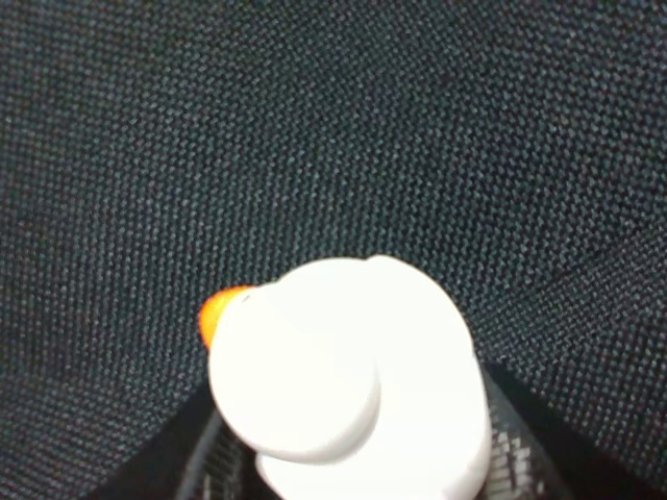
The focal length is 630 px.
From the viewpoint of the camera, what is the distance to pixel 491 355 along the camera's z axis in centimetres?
12.1

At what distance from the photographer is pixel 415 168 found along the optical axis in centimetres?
12.0

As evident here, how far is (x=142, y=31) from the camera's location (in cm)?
12.3

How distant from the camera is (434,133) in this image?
4.66 inches

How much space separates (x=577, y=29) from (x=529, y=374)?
0.210 feet

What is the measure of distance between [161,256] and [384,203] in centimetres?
4.6

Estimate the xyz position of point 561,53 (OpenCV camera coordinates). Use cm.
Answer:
(4.1, -3.6, 11.4)

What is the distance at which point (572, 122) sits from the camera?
115mm

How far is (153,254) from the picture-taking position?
0.128 metres

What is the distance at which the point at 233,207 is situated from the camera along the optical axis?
0.125 meters

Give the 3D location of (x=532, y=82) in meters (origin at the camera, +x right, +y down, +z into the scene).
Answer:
(0.037, -0.031, 0.115)

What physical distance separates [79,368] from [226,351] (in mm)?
62

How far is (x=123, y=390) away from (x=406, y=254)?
0.065 meters

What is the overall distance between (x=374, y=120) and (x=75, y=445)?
0.092m

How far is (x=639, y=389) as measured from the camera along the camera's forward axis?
12.0 cm

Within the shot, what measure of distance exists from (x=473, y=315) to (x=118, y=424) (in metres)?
0.076

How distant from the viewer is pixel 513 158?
0.385 feet

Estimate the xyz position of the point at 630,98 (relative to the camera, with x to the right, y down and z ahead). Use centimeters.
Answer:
(5.4, -2.8, 11.4)
